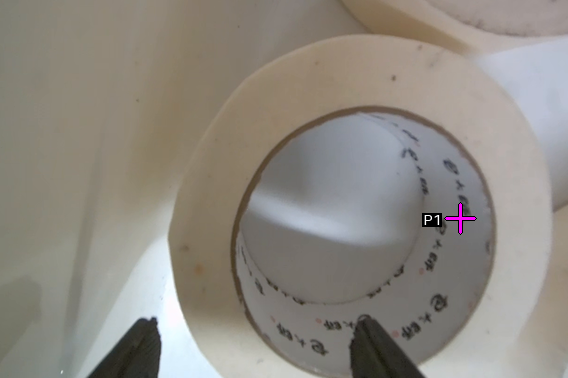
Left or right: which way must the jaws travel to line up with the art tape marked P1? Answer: right
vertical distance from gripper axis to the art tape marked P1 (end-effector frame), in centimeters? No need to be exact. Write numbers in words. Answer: two centimetres up
